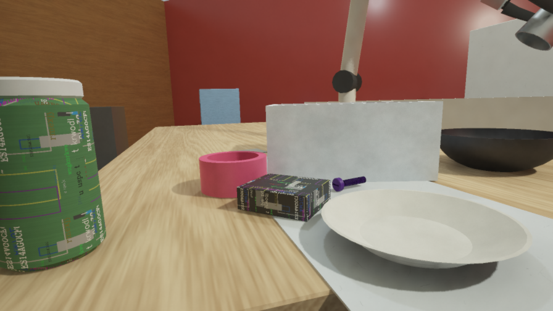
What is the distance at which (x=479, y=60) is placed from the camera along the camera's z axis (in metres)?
2.01

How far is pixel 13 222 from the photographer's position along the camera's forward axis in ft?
0.72

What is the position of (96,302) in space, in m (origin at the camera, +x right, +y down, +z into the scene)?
(-0.118, 0.096, 0.196)

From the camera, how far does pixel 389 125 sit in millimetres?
444

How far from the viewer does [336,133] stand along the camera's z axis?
448 millimetres

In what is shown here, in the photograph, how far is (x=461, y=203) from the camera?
0.977 feet

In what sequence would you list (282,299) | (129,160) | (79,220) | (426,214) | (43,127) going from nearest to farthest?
(282,299) < (43,127) < (79,220) < (426,214) < (129,160)

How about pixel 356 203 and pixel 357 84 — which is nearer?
pixel 356 203

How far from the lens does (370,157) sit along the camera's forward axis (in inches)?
17.82

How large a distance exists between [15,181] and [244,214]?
20.5 cm

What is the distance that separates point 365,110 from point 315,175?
123mm

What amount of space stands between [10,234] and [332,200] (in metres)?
0.27

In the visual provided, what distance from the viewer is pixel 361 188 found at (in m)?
0.43

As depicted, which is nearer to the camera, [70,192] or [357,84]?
[70,192]

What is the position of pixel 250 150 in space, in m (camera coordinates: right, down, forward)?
(-0.069, -0.014, 0.800)

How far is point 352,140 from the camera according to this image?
0.45m

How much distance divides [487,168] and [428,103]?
6.98 inches
